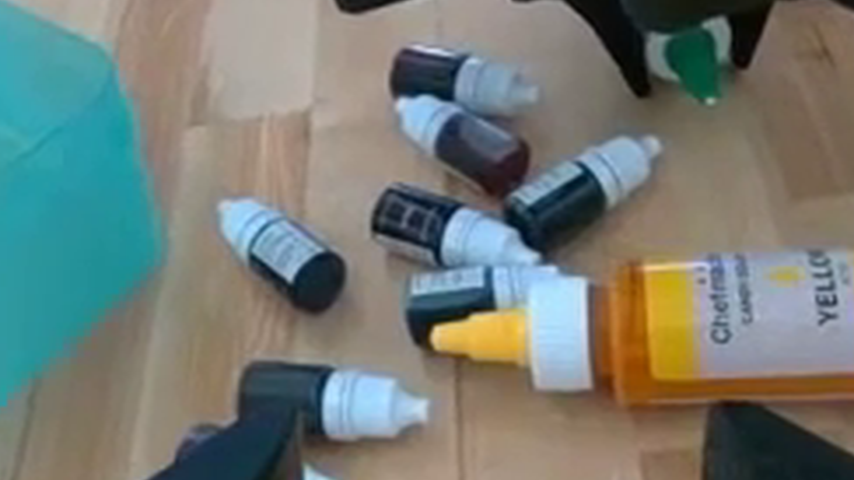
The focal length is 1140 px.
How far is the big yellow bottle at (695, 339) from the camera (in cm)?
26.1
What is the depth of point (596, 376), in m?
0.269
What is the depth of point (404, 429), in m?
0.289
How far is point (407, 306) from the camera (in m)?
0.295
